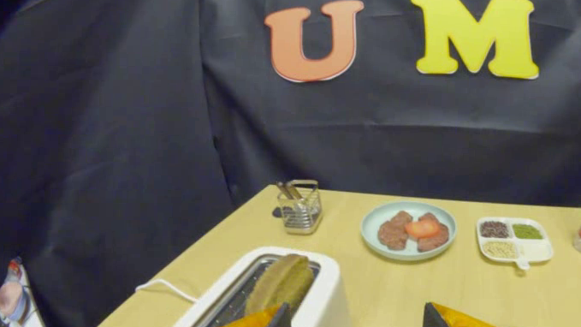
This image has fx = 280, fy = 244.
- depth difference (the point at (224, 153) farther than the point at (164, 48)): 22.0 centimeters
